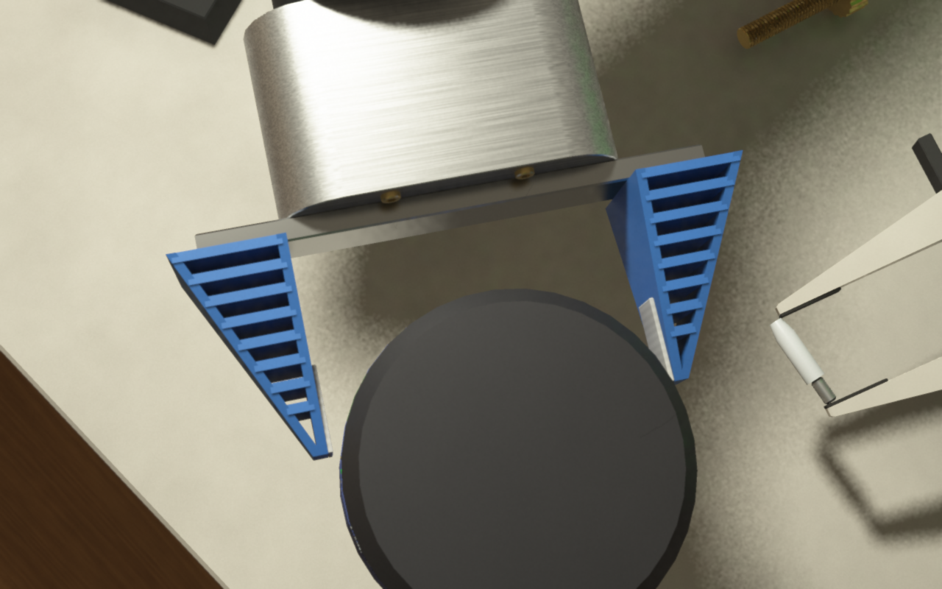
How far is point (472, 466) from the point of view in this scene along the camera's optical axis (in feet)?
0.951

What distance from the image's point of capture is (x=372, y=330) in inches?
24.06

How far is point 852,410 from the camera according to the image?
504 millimetres

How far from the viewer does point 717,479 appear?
58.6 cm

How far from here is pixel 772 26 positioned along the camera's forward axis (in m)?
0.646

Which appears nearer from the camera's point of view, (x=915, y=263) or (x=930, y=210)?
(x=930, y=210)

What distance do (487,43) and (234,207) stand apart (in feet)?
1.126

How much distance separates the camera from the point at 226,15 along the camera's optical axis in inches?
26.07

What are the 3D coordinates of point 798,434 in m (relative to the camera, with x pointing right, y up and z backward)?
(0.155, -0.066, -0.593)

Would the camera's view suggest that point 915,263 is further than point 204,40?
No

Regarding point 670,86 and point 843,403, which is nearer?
point 843,403

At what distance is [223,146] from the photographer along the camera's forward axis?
0.645 m

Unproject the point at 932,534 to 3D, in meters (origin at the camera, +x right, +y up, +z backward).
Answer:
(0.212, -0.110, -0.577)

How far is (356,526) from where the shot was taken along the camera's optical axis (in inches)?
11.29

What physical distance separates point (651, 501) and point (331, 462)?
12.48 inches

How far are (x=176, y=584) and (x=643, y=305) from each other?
1.077 m

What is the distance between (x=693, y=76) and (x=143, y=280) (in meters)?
0.301
